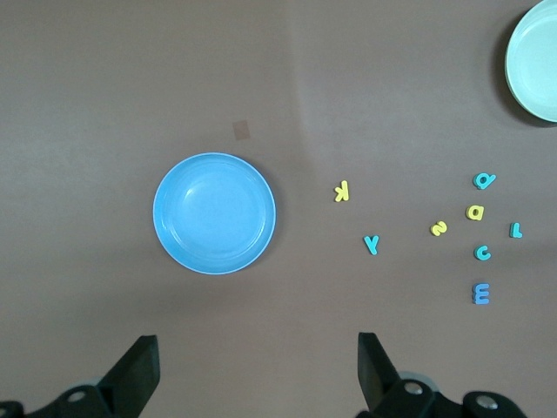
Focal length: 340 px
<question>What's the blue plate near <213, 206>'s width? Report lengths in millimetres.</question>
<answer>about 196 millimetres</answer>
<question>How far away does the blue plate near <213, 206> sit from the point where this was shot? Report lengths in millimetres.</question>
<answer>about 562 millimetres</answer>
